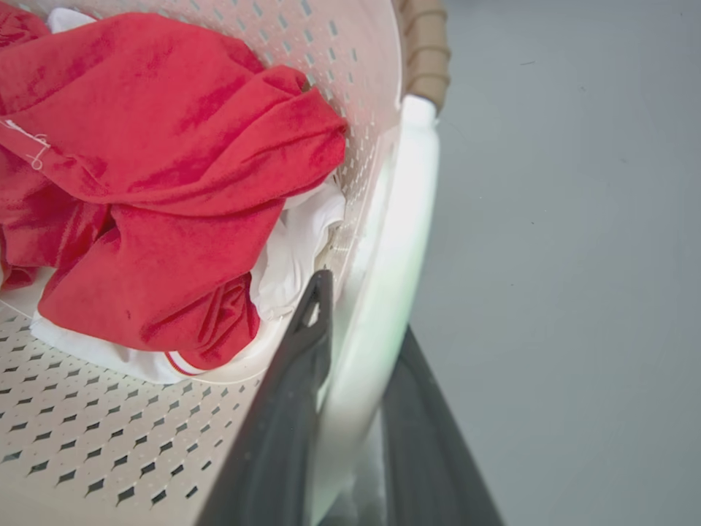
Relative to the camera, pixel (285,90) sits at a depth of 0.19 m.
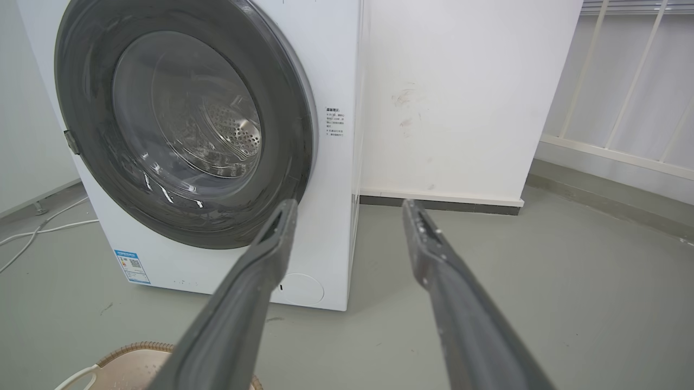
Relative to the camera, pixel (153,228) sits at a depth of 0.57 m.
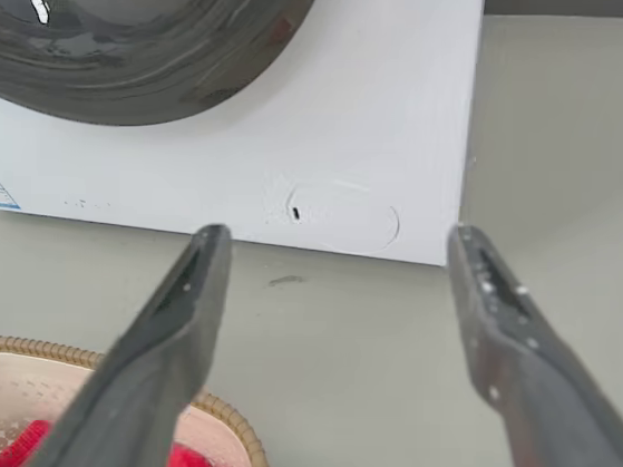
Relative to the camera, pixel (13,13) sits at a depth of 0.43 m.
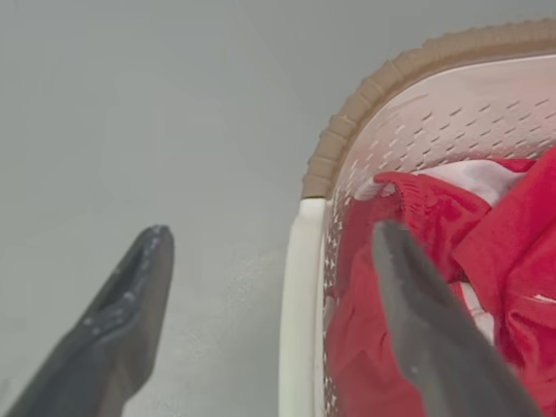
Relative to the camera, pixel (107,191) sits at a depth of 0.38 m.
